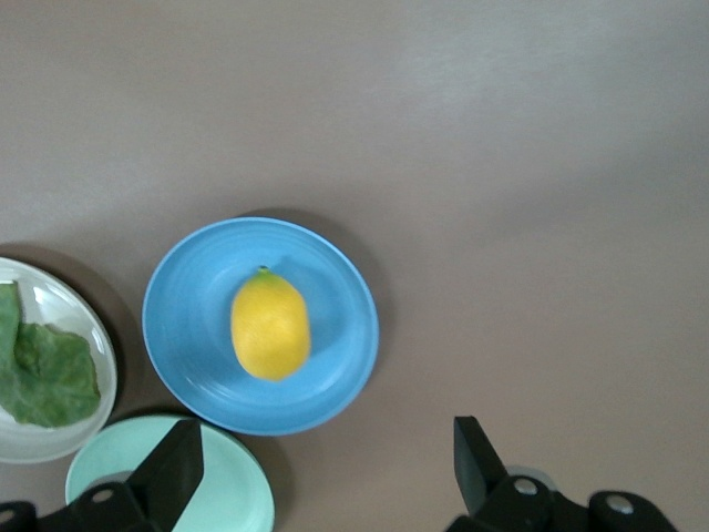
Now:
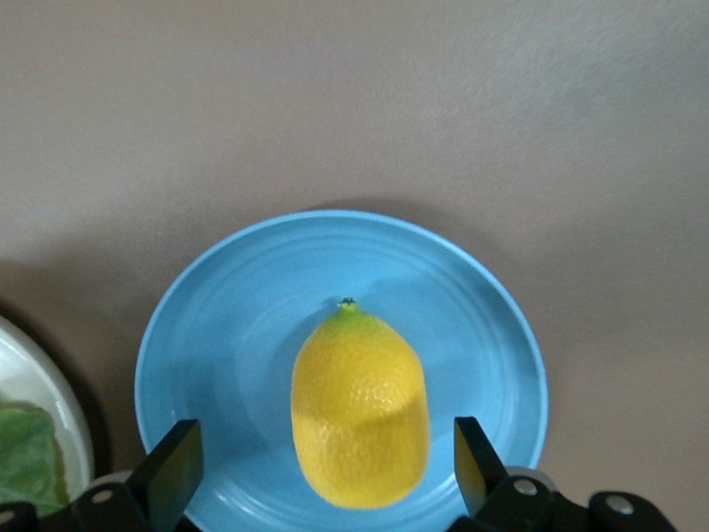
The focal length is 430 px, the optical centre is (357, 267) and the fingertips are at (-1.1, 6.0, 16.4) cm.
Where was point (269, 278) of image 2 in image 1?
[220, 255]
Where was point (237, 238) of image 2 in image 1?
[201, 232]
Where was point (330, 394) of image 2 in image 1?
[250, 315]
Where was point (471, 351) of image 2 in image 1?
[337, 302]
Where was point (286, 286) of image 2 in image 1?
[231, 259]
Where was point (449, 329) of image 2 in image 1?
[324, 289]
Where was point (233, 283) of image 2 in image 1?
[199, 258]
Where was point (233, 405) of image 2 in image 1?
[200, 329]
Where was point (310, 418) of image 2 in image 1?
[240, 328]
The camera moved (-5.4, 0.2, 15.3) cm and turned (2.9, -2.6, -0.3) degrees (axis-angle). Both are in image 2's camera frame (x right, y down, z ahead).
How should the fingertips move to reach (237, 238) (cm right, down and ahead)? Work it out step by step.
In image 1: (201, 232)
Lens distortion: small, but the parallax is too slight for a reliable depth
Depth ≈ 19.1 cm
Right of the camera = (x − centre x) × depth ÷ focal length = (237 − 357) × 19.1 ÷ 430 = -5.3 cm
Down from the camera = (y − centre y) × depth ÷ focal length = (238 − 267) × 19.1 ÷ 430 = -1.3 cm
From the fingertips = (right, down, depth) − fingertips = (-5.3, -1.3, 19.1) − (-1.1, 6.0, 16.4) = (-4.2, -7.3, 2.7) cm
Between the fingers? no
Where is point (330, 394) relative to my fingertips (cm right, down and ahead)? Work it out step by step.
In image 1: (250, 315)
Lens distortion: small
With the camera's turn undone = (250, 315) rotated by (-2.9, 2.6, 0.3) degrees = (270, 336)
Parallax in x = 270 − 330 = -60 px
Pixels from centre = 270 − 357 = -87 px
Depth = (focal length × move right − pixels from centre × move ahead) ÷ parallax = (430 × (-5.4) − (-87) × 15.3) ÷ (-60) = (-2322 − (-1331.1)) ÷ (-60) = -990.9 ÷ (-60) = 16.5 cm
Right of the camera = (x − centre x) × depth ÷ focal length = (330 − 357) × 16.5 ÷ 430 = -1.0 cm
Down from the camera = (y − centre y) × depth ÷ focal length = (394 − 267) × 16.5 ÷ 430 = 4.9 cm
From the fingertips = (right, down, depth) − fingertips = (-1.0, 4.9, 16.5) − (-1.1, 6.0, 16.4) = (0.1, -1.1, 0.1) cm
Between the fingers? maybe
